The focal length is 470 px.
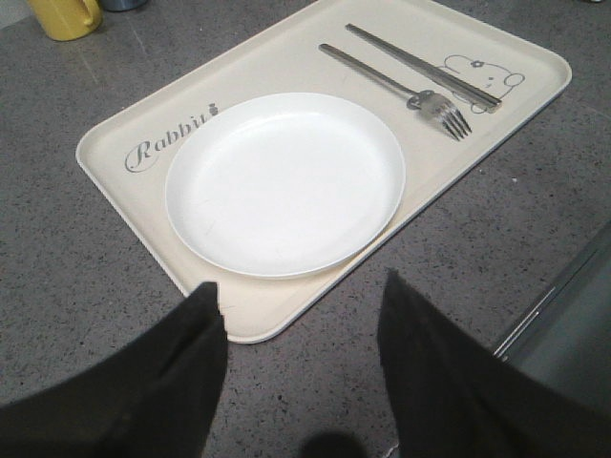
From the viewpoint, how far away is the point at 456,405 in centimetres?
7.7

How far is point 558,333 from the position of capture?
11.14 inches

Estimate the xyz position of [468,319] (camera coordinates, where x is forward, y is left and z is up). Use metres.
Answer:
(0.294, -0.101, -0.069)

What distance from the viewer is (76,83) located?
19.26 inches

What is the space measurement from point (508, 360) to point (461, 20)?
1.130 feet

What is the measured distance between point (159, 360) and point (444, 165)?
12.72 inches

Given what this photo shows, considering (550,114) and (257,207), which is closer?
(257,207)

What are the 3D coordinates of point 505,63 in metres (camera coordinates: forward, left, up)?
(0.432, -0.182, 0.132)

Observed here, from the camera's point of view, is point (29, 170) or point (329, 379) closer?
point (329, 379)

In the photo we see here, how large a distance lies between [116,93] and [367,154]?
0.27 metres

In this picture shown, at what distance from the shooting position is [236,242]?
342mm

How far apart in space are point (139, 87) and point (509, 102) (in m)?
0.35

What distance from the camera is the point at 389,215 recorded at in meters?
0.33

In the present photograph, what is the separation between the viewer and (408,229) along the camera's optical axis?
1.106ft

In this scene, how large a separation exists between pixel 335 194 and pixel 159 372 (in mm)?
290

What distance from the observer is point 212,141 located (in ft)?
1.31

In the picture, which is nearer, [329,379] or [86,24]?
[329,379]

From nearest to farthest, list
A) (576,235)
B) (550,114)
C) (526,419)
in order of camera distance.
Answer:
1. (526,419)
2. (576,235)
3. (550,114)

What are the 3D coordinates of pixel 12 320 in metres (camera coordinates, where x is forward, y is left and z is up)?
(0.327, 0.203, -0.078)

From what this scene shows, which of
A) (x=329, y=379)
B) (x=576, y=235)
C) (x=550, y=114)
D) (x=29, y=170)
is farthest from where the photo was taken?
(x=29, y=170)

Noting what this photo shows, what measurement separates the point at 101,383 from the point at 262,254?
0.26 metres

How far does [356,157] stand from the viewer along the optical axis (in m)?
0.38

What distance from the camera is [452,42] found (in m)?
0.46
